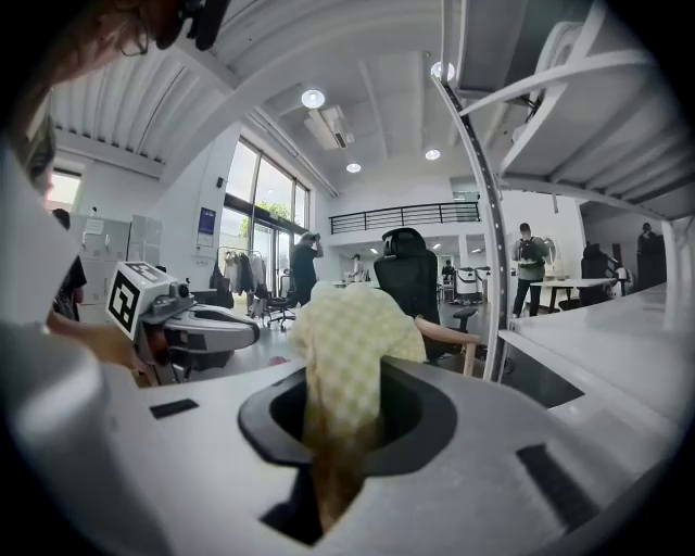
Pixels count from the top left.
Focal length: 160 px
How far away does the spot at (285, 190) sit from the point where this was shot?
15.7 ft

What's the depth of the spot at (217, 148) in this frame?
7.3 ft

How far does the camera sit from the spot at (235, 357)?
5.7 ft

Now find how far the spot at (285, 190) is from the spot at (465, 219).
21.2 ft

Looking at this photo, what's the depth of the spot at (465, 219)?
17.0 ft

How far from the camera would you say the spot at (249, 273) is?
9.5 ft

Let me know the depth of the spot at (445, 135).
14.4 ft

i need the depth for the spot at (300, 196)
18.5 ft

